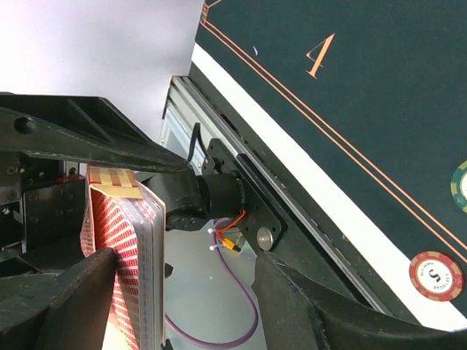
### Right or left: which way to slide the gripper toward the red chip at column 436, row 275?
Right

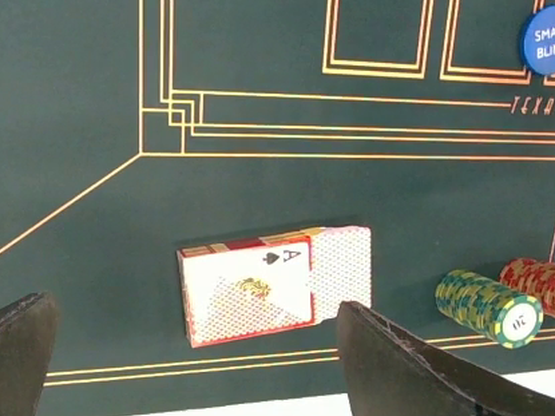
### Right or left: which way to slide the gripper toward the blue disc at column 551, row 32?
Right

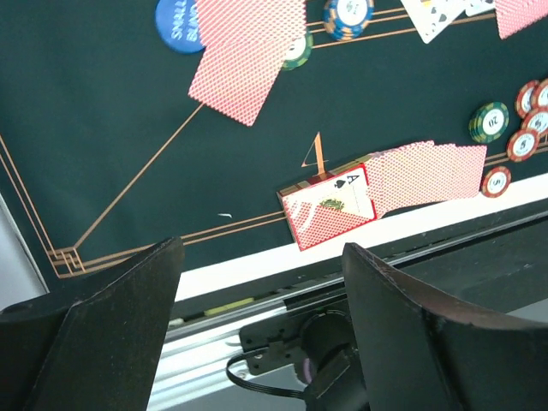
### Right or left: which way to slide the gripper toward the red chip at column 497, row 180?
Right

